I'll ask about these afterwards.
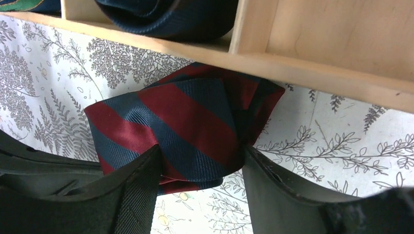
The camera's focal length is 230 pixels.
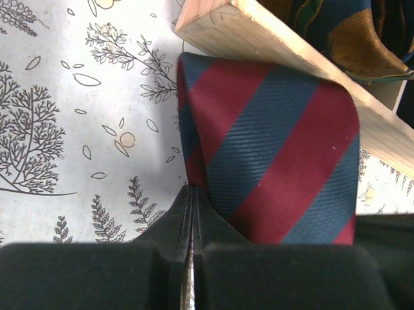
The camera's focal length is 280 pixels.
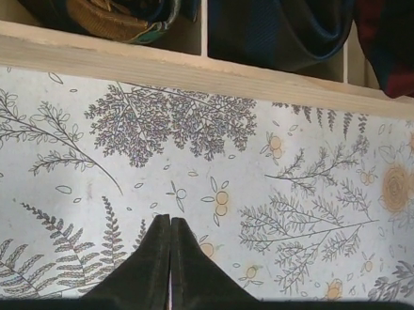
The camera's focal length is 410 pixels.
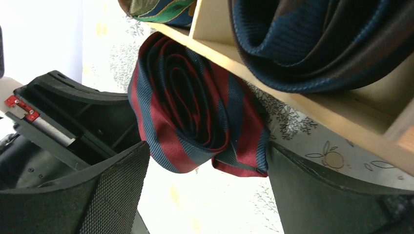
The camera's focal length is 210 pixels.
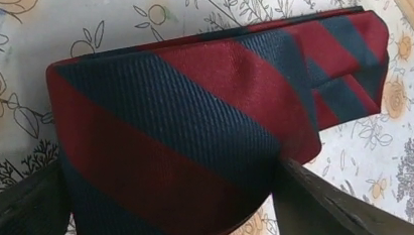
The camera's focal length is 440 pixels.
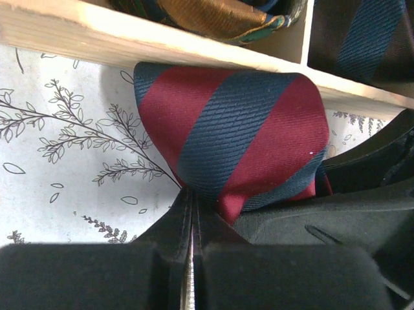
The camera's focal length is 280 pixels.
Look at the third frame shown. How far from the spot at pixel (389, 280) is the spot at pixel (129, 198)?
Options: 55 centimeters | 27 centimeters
27 centimeters
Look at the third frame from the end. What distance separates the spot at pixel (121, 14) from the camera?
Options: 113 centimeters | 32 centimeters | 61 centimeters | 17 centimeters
32 centimeters
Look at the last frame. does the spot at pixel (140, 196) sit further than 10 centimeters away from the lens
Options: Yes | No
Yes
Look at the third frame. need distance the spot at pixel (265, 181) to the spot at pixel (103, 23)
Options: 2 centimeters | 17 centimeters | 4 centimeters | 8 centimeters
17 centimeters
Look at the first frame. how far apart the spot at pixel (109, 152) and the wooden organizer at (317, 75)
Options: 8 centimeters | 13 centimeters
13 centimeters
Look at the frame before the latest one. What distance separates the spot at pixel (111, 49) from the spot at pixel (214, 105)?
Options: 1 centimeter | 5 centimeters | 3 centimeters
5 centimeters
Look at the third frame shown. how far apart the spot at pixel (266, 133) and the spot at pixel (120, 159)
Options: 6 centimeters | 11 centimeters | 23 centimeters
11 centimeters
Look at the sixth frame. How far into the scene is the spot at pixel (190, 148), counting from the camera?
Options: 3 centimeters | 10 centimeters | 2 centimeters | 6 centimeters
10 centimeters
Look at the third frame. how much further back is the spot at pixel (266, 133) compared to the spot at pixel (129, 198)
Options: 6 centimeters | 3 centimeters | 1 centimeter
6 centimeters
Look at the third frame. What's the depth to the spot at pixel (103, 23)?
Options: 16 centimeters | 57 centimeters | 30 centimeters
16 centimeters
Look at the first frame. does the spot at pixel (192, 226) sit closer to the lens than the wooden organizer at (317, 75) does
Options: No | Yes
No
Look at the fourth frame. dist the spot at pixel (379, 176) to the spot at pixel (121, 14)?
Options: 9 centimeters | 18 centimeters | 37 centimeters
37 centimeters
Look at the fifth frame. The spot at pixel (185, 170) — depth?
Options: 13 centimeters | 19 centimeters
13 centimeters
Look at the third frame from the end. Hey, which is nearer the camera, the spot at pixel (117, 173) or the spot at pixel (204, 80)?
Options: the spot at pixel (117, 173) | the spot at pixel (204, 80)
the spot at pixel (117, 173)
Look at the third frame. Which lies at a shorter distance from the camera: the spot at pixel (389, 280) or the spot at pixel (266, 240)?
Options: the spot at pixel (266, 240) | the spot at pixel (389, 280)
the spot at pixel (266, 240)
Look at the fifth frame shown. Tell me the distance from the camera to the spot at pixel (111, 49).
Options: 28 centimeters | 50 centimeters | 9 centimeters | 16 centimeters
16 centimeters
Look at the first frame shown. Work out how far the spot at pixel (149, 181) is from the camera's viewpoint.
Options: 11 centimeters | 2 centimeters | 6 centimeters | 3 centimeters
11 centimeters
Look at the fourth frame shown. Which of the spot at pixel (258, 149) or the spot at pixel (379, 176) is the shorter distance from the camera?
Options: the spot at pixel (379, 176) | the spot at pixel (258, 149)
the spot at pixel (379, 176)
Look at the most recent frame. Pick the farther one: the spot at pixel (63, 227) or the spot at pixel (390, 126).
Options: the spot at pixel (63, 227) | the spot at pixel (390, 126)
the spot at pixel (390, 126)
